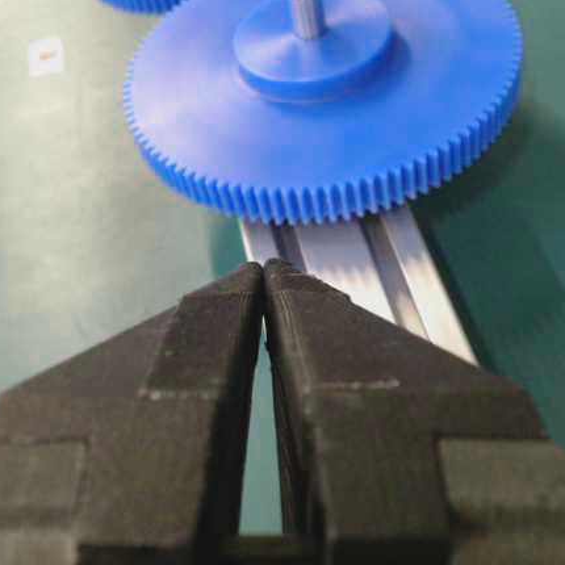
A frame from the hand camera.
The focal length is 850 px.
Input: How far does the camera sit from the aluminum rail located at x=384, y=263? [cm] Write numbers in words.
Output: thirty-one centimetres
